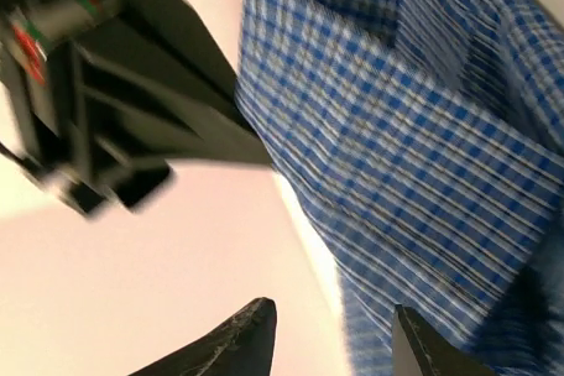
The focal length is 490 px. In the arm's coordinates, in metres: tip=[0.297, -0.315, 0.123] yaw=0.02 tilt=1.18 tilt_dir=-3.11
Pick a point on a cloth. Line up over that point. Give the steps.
Cloth: pixel (484, 188)
Where the gripper would land: (481, 265)
Error right in the picture ≈ -0.013 m
Error up in the picture ≈ 0.022 m
Picture right, in the arm's axes = (cos(yaw), sin(yaw)) = (cos(0.02), sin(0.02)) = (1.000, 0.020)
Picture up, in the arm's axes = (-sin(yaw), cos(yaw)) = (-0.020, 1.000)
Move = error right × picture right + error up × picture up = -0.013 × (1.000, 0.020) + 0.022 × (-0.020, 1.000) = (-0.013, 0.022) m
Goal = tip + move = (0.297, -0.315) + (-0.013, 0.022) = (0.284, -0.293) m
Length of the move = √((-0.013)² + 0.022²) = 0.026 m
Lined up already (within 0.02 m)? 0.026 ≥ 0.02, so no
